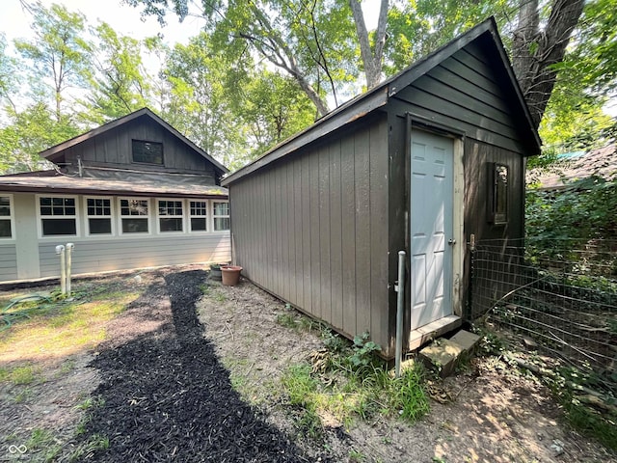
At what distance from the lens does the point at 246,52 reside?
10.1 m

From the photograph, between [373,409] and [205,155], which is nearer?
[373,409]

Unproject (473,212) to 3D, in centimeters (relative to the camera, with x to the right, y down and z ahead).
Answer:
(208, -24, 308)

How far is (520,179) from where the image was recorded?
397 centimetres

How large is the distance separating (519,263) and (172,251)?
903 cm

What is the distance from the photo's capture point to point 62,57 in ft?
50.5

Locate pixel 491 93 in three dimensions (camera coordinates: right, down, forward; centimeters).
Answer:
(245, -185, 327)

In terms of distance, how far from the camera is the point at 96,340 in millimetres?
3223

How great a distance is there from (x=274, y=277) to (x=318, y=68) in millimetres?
10853

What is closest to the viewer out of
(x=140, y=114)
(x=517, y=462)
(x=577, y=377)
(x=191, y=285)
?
(x=517, y=462)

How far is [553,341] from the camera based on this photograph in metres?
2.79

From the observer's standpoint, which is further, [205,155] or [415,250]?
[205,155]

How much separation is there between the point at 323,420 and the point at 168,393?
1423 mm

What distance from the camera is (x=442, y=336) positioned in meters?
2.89

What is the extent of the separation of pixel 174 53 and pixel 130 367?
69.0ft

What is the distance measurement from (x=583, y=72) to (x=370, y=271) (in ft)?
15.7

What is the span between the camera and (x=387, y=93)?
6.64ft

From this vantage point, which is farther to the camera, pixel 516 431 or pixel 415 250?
pixel 415 250

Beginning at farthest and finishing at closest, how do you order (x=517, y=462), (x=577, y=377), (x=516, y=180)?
1. (x=516, y=180)
2. (x=577, y=377)
3. (x=517, y=462)

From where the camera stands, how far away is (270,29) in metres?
9.31

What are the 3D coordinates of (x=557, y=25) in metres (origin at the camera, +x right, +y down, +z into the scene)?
(4.33, -3.57, 4.25)

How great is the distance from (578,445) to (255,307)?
3839mm

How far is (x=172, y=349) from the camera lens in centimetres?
298
